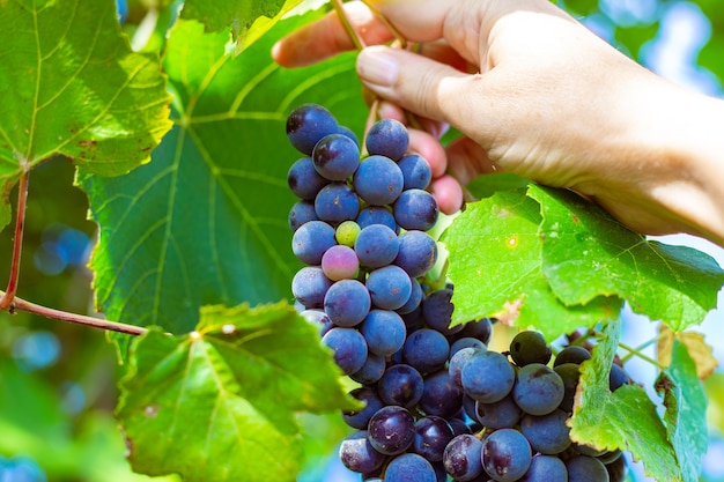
> How far back from the lens is the large green leaf at (211,185)? (Unit: centimeters) Format: JSON
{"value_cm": 50}
> Need to know the nearer one: the purple grape at (309,126) or point (147,212). Format: JSON
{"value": "purple grape at (309,126)"}
> I'd like the distance from the camera to the single grape berry at (388,139). (Unit: centimeters) Format: JSON
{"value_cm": 40}
> What's the distance from my viewpoint to the dark blue grape at (487,377)? (Unit: centimeters) Format: JSON
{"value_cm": 36}
> What distance is there between the purple grape at (309,126) and point (501,62)? (Unit: centimeters) Format: JSON
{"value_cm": 7}
